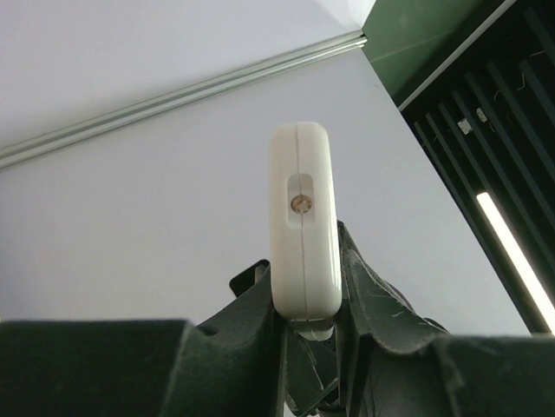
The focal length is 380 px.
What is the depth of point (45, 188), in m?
0.726
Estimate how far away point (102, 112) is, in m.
0.757
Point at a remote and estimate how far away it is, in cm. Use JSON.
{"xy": [304, 235], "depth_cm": 9.0}
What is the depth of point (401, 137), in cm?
95.4
